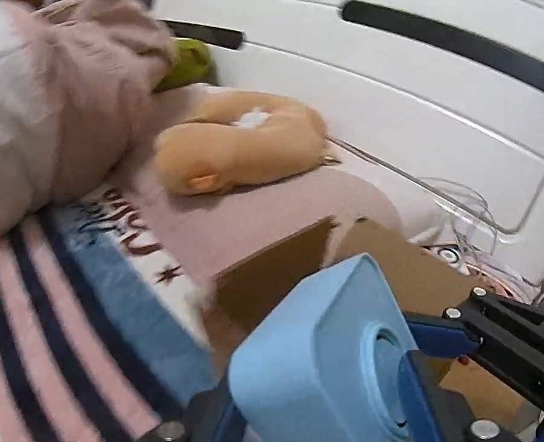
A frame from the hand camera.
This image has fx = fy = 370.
foreground pick, the spot at 528,268 vs the spot at 337,322 - the spot at 337,322
can see the tan plush toy - yes
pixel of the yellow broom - not in frame
the open brown cardboard box at 390,253 depth estimate - 334 mm
